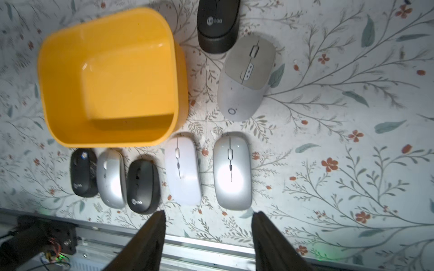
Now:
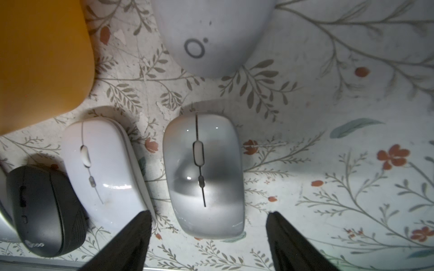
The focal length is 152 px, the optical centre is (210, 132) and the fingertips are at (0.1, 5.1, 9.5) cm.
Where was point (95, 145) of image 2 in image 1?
[182, 148]
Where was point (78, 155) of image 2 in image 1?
[173, 152]
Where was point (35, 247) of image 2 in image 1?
[136, 204]
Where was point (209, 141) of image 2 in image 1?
[235, 150]
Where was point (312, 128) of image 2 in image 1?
[285, 147]
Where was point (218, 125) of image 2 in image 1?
[239, 142]
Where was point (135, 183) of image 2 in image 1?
[197, 170]
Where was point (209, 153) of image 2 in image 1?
[235, 156]
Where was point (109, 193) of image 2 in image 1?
[184, 173]
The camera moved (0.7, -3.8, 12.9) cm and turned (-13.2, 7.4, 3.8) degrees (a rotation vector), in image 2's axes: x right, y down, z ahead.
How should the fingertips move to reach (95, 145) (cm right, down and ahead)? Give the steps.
Same point in image 1: (182, 148)
Lens distortion: small
With the camera's turn undone = (182, 148) rotated by (13.2, -7.4, -3.8) degrees = (161, 115)
Shift in x = 161 - 95 = 66 px
Pixels from centre = 161 - 210 = -49 px
Depth = (focal length * move right - pixels from centre * move ahead) / shift = (152 * 0.7 - (-49) * 12.9) / 66 = (106.4 - (-632.1)) / 66 = 738.5 / 66 = 11.2 cm
Right of the camera = (x - centre x) * depth / focal length = (95 - 210) * 11.2 / 152 = -8.5 cm
Down from the camera = (y - centre y) * depth / focal length = (145 - 132) * 11.2 / 152 = 1.0 cm
Offset = (right, down, depth) - fingertips = (-8.5, 1.0, 11.2) - (0.1, 5.1, 9.5) = (-8.6, -4.1, 1.7) cm
If I closed now, would that point be between the fingertips? no
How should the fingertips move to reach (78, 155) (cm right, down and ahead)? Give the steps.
Same point in image 1: (173, 152)
Lens distortion: small
With the camera's turn undone = (173, 152) rotated by (13.2, -7.4, -3.8) degrees = (152, 120)
Shift in x = 152 - 78 = 74 px
Pixels from centre = 152 - 210 = -58 px
Depth = (focal length * move right - pixels from centre * move ahead) / shift = (152 * 0.7 - (-58) * 12.9) / 74 = (106.4 - (-748.2)) / 74 = 854.6 / 74 = 11.5 cm
Right of the camera = (x - centre x) * depth / focal length = (78 - 210) * 11.5 / 152 = -10.0 cm
Down from the camera = (y - centre y) * depth / focal length = (155 - 132) * 11.5 / 152 = 1.7 cm
Offset = (right, down, depth) - fingertips = (-10.0, 1.7, 11.5) - (0.1, 5.1, 9.5) = (-10.1, -3.4, 2.0) cm
If I closed now, would that point be between the fingertips? no
